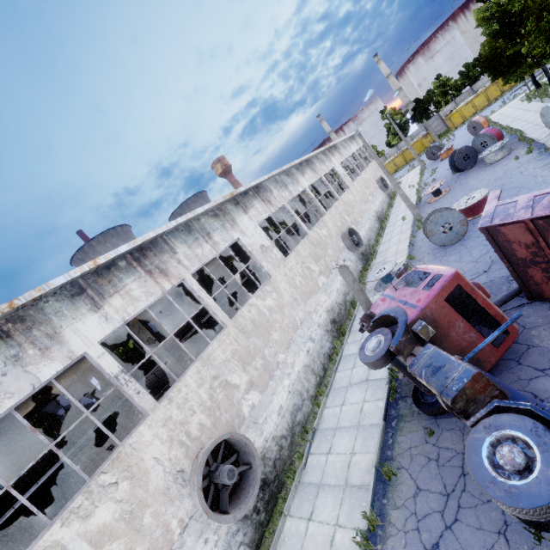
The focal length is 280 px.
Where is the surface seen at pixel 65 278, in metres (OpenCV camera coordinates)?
(-5.99, 0.11, 7.88)

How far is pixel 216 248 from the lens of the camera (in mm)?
12672

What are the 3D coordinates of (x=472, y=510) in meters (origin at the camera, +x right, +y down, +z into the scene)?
(4.21, 5.03, 5.87)

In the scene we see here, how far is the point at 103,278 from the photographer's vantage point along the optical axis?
29.3 feet

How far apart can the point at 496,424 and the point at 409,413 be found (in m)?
5.02

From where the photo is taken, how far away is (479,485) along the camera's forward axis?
3951mm

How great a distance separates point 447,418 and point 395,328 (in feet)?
9.12

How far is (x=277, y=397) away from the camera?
1134 cm

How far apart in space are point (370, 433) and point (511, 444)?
5.93 metres

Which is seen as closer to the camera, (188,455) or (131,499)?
(131,499)

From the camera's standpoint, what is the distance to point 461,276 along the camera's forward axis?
7527 millimetres

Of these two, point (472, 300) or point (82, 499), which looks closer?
point (82, 499)

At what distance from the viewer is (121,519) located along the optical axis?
6.82m

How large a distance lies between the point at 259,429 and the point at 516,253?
1032 cm

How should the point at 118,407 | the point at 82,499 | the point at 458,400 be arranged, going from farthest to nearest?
the point at 118,407 > the point at 82,499 > the point at 458,400

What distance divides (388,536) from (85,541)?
23.0 ft

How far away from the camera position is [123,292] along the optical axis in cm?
916

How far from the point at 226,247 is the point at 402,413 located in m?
9.82

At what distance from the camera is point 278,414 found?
11047 mm

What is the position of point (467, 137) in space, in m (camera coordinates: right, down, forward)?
(25.01, -17.85, 35.81)

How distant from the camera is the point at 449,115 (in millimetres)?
46750

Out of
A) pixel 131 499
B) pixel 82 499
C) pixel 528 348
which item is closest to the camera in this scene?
pixel 82 499

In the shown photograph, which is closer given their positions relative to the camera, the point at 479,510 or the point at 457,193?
the point at 479,510
